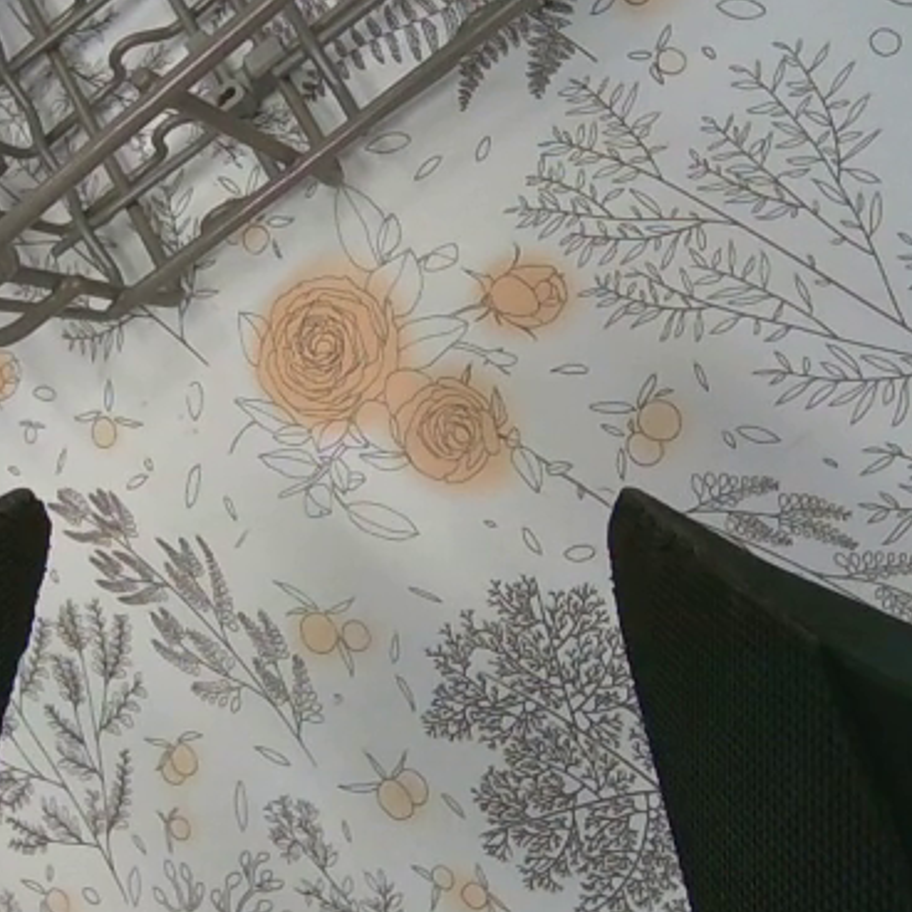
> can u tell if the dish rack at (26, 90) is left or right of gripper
Left.
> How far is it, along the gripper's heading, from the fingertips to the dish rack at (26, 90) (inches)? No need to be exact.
Roughly 7 in.
